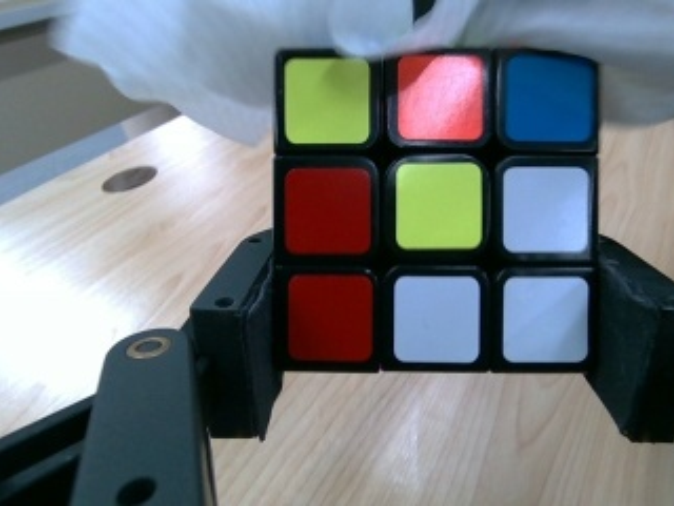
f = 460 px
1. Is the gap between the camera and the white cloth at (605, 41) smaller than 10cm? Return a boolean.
true
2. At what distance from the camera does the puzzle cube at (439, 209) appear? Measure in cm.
8.1cm
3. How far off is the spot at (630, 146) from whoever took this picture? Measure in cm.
34.3cm
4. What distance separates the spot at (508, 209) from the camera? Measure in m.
0.080m
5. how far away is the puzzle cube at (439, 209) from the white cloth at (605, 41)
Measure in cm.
4.0cm
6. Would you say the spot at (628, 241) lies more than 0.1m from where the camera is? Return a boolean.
true
